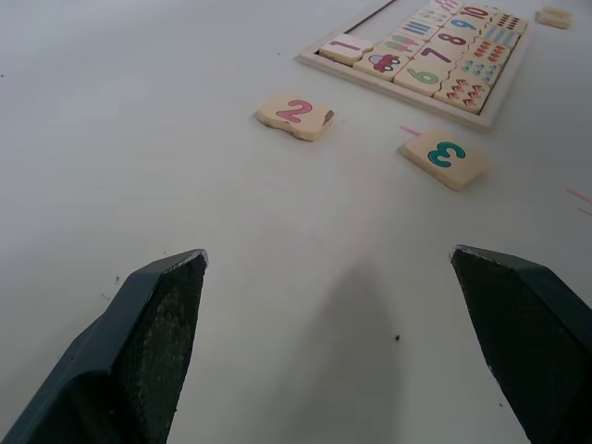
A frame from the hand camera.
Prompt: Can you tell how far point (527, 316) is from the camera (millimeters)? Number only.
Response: 70

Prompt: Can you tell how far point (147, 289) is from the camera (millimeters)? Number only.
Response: 68

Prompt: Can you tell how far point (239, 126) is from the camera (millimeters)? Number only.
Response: 203

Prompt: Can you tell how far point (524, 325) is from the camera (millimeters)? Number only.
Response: 71

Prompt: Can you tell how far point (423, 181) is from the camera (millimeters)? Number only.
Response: 185

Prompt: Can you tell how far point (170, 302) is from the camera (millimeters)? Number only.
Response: 75

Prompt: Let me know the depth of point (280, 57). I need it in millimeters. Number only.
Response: 263

